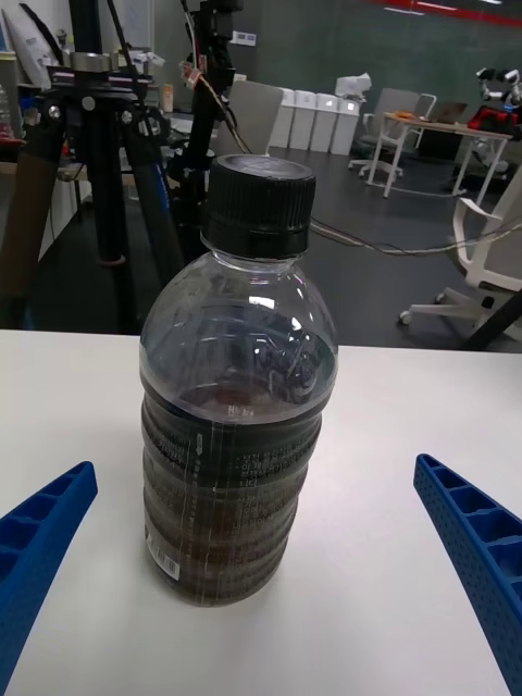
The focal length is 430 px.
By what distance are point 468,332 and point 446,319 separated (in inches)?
5.73

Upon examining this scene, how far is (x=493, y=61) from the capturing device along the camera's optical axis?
5953 mm

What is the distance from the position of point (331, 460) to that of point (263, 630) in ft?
0.373

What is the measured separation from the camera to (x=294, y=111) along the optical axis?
227.70 inches

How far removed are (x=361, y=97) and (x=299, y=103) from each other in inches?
34.16

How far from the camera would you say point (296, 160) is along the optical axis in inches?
217.48

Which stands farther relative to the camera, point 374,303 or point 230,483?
point 374,303

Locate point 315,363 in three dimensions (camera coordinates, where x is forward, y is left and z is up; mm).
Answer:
(131, -18, -4)

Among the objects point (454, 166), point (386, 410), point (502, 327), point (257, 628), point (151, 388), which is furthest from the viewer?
point (454, 166)

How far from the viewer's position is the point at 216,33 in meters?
0.507

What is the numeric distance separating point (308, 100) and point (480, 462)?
6504mm

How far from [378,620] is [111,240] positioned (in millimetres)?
592

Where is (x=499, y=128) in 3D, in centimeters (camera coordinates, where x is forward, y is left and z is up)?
(408.4, -233.5, 214.5)

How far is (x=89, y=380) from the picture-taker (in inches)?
12.19

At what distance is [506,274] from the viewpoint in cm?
180.6

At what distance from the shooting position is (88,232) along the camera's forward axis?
107.64 inches

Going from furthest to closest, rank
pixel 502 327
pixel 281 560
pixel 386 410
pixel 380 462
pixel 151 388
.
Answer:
pixel 502 327
pixel 386 410
pixel 380 462
pixel 281 560
pixel 151 388

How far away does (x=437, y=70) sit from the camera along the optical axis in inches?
234.04

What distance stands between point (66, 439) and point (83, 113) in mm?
431

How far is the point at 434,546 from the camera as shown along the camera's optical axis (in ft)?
0.759

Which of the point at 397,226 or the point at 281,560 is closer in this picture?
the point at 281,560

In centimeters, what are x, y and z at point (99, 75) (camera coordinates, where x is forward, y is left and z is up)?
(50.0, 18.8, 32.6)

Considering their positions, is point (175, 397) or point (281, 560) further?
point (281, 560)
